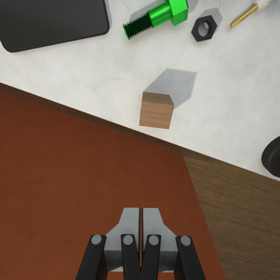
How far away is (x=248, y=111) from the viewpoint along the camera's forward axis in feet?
0.897

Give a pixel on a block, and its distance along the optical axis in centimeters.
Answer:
(156, 110), 22.0 centimeters

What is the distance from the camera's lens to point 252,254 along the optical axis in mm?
1556

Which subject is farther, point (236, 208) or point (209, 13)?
point (236, 208)

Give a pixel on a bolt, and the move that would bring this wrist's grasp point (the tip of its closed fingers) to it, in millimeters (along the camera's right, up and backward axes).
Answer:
(158, 17), offset (22, 194, -94)

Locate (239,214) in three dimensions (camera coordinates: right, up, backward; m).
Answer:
(0.779, -0.580, -1.304)

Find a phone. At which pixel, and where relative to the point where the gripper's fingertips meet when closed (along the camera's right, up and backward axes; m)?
(50, 22), offset (-0.118, 0.202, -0.114)

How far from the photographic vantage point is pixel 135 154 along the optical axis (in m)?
0.864

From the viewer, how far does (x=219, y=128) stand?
11.40 inches

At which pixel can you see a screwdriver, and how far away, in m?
(256,6), 0.200 m

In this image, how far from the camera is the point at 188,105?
0.892ft

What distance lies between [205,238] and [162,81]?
1.871ft

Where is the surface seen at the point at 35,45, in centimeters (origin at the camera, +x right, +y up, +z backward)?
(-14.5, 13.0, -23.1)

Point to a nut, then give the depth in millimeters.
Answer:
[210, 28], 214 millimeters

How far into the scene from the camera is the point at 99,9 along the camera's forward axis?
0.210m

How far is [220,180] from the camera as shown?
115.1cm

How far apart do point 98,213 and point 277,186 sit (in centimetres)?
126.1

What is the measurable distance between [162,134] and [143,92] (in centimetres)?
8.4

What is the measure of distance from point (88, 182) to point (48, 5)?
1.670ft

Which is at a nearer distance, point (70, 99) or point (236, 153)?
point (70, 99)

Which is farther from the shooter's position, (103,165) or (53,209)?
(103,165)

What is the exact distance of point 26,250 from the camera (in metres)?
0.375
